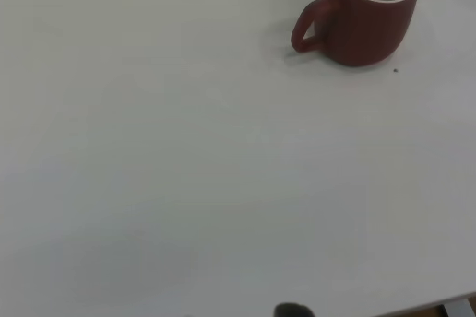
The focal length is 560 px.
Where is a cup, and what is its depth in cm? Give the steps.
Pixel: (362, 23)
Endpoints: (295, 26), (408, 26)
Span in pixels = 408 - 295 = 113 px
Physical span: about 10.9 cm
Distance from the camera = focal length * physical span / span in pixels = 560 * 10.9 / 113 = 54.0 cm
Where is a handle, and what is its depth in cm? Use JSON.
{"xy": [319, 9], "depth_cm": 53.2}
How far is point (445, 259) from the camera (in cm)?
49.4
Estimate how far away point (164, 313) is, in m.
0.462
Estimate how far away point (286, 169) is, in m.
0.530
